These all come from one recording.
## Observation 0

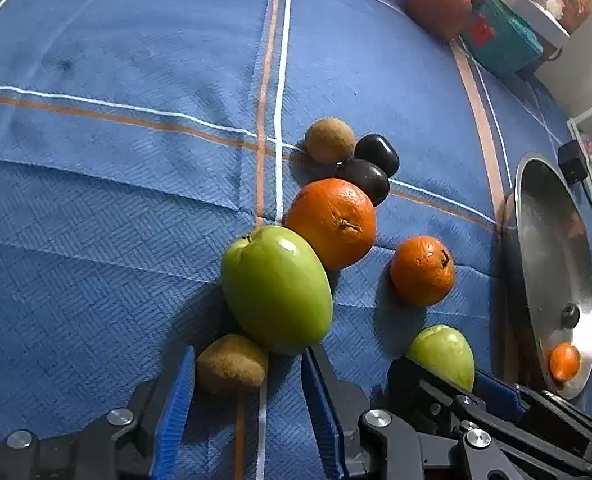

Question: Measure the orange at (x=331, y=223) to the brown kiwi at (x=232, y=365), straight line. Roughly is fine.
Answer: About 66 mm.

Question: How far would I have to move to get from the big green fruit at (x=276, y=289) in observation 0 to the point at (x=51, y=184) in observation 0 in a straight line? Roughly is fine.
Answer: About 105 mm.

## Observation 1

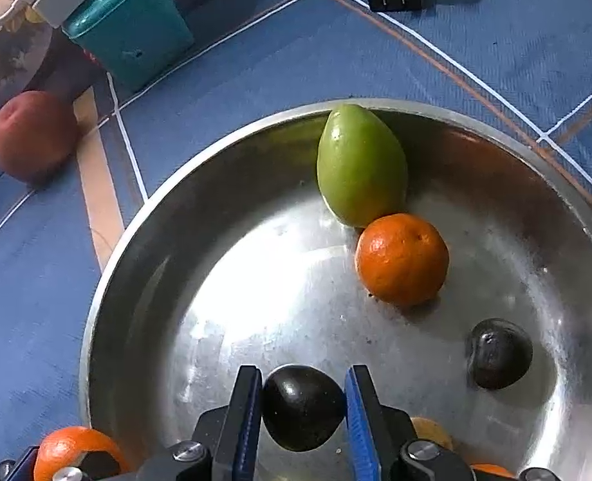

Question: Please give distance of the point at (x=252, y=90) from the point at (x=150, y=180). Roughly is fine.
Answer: About 87 mm.

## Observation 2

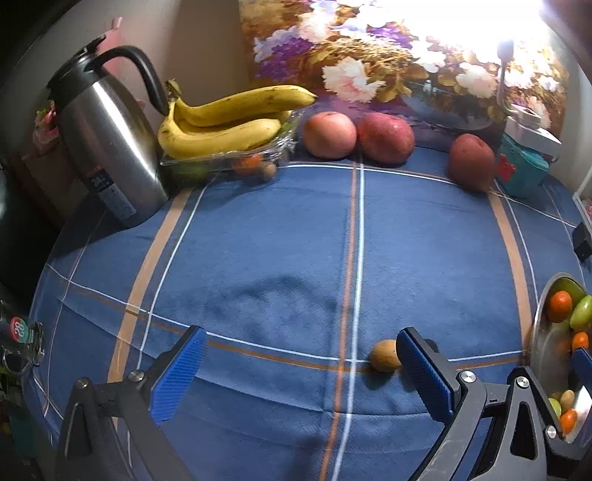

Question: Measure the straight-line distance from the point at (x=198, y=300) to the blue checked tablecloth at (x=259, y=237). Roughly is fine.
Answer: About 88 mm.

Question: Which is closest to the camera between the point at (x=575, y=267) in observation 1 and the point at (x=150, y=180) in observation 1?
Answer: The point at (x=575, y=267) in observation 1.

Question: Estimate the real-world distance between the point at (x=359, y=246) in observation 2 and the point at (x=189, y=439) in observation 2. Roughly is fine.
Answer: About 240 mm.

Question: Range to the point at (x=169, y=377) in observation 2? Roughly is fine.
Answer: About 68 mm.

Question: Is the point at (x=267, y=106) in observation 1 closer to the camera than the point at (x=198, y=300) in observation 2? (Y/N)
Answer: N.

